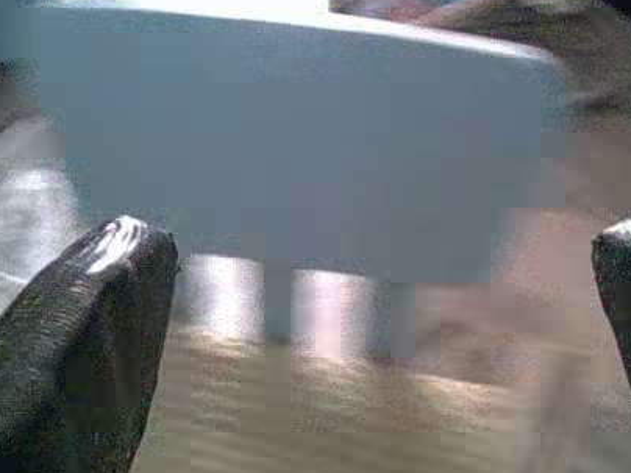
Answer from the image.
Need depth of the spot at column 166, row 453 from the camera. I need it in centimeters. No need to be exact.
44
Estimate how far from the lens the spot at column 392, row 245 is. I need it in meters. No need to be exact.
0.47
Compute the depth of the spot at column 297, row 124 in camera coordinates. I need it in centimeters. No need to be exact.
43
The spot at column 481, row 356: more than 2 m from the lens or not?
No
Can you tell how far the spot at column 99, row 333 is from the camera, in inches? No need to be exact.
3
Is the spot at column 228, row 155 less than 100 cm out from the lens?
Yes
